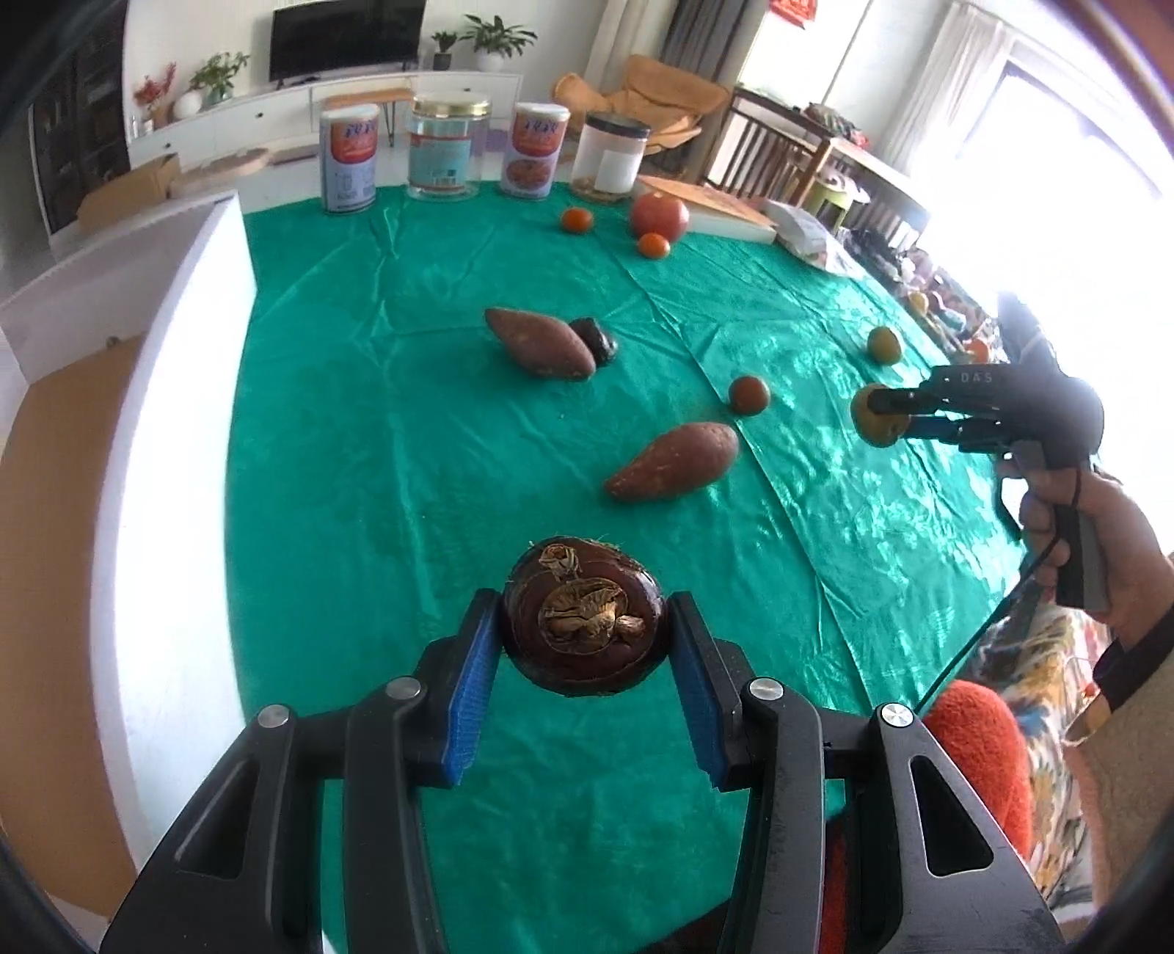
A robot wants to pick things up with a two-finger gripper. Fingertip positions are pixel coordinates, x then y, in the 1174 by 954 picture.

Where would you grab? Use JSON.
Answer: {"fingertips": [[703, 380], [781, 427]]}

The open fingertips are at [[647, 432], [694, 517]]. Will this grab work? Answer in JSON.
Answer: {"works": true}

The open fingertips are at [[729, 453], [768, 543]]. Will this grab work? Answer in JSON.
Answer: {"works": false, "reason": "finger_hits_object"}

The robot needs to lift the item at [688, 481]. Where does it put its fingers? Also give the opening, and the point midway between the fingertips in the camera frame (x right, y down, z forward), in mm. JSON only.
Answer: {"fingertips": [[651, 434], [687, 512]], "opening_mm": 57, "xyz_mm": [53, -9, 274]}

